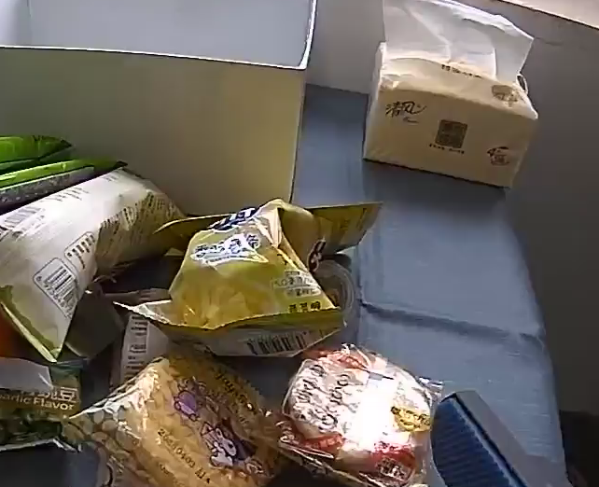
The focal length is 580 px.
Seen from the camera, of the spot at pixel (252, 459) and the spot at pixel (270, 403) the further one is the spot at pixel (270, 403).
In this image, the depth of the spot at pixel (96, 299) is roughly 29.1 cm.
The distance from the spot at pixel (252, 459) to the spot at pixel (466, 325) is 17.5 cm.
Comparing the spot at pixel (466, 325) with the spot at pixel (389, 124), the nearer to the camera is the spot at pixel (466, 325).
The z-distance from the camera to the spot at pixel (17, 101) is 34.3 cm.
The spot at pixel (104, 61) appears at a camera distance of 32.3 cm.
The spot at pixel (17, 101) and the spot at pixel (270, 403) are 25.5 cm apart.
